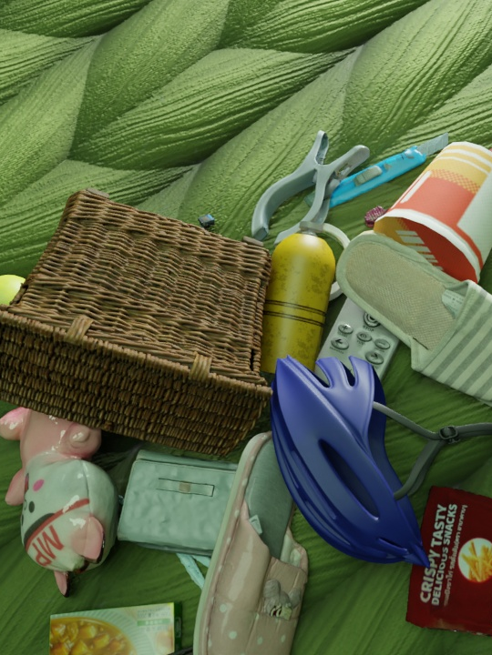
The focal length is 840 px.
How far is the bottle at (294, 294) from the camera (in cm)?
88.6
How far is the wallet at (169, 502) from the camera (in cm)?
85.2
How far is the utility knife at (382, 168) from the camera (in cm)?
97.2
